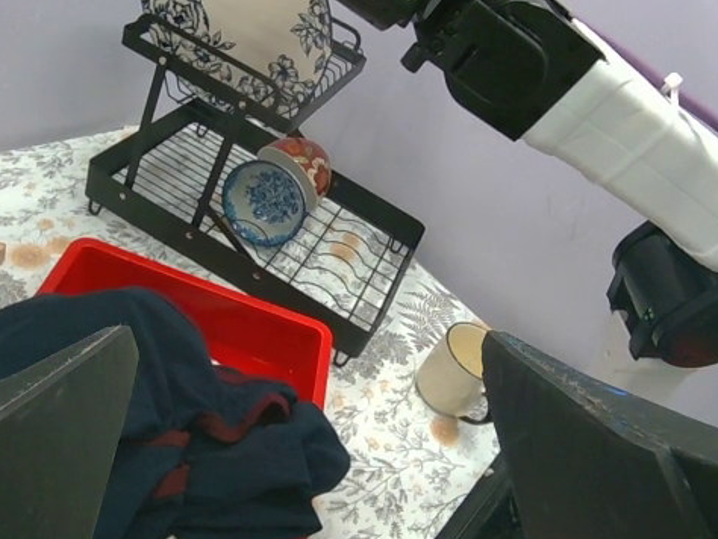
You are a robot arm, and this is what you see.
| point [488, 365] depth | 5.8 in |
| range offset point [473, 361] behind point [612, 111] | 16.2 in |
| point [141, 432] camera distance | 17.0 in |
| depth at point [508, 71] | 10.9 in |
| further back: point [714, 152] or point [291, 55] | Point [291, 55] |
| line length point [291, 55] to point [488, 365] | 20.3 in |
